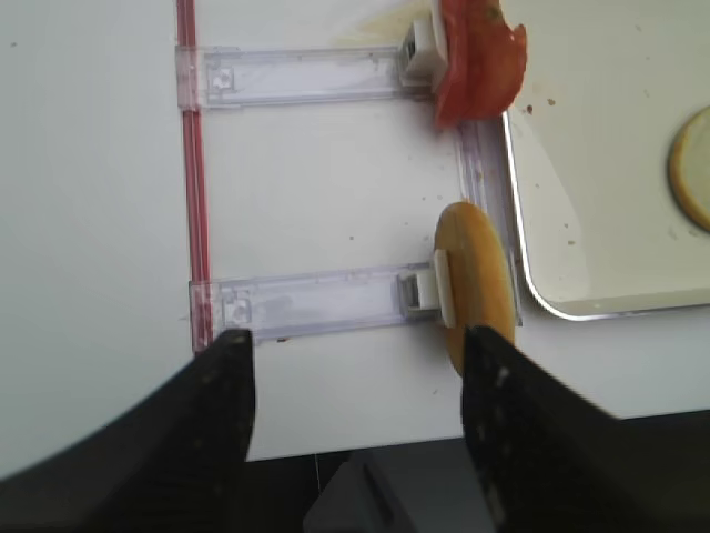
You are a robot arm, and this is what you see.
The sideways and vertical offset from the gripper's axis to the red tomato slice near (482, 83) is 6.8 cm right and 4.2 cm up.
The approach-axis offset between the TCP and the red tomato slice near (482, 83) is 19.9 cm.
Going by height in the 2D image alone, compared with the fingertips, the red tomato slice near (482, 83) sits higher.
